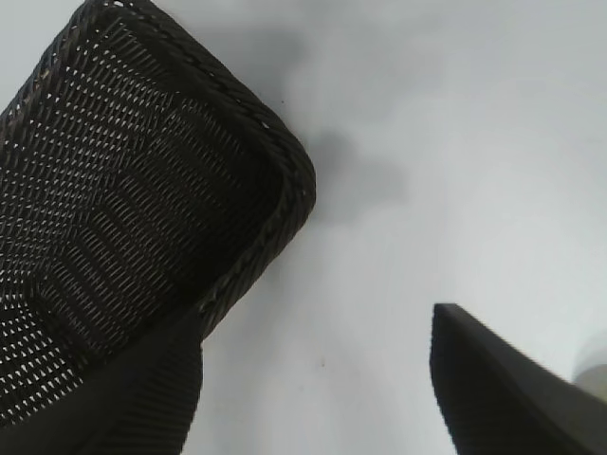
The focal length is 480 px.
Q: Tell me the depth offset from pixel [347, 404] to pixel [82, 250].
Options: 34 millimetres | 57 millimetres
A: 57 millimetres
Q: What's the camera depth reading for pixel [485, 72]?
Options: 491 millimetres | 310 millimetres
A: 310 millimetres
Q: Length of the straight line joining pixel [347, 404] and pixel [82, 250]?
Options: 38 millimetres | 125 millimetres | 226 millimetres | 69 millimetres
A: 226 millimetres
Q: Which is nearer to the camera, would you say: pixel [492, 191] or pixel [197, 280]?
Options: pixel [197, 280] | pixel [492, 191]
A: pixel [492, 191]
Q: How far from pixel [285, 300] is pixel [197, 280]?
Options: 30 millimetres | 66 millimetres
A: 66 millimetres
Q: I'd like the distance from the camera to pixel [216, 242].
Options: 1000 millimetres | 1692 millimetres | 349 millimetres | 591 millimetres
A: 349 millimetres
